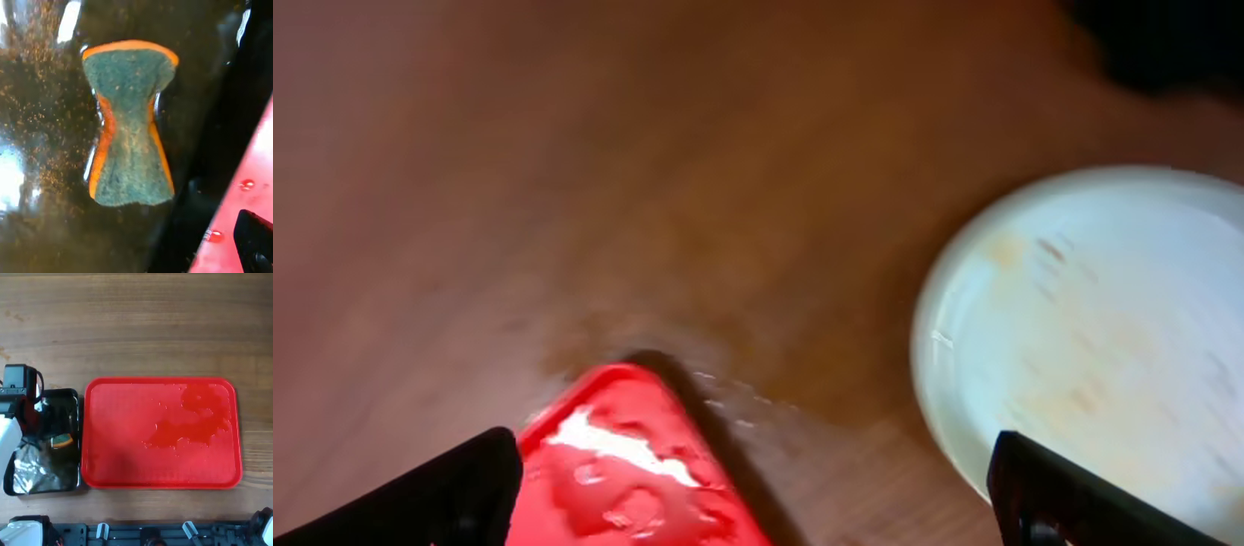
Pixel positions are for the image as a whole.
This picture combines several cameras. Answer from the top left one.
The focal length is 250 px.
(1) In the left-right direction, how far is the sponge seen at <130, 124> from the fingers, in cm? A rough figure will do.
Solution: It's 1 cm to the right.
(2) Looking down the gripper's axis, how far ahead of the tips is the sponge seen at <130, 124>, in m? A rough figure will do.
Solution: About 0.06 m, forward only.
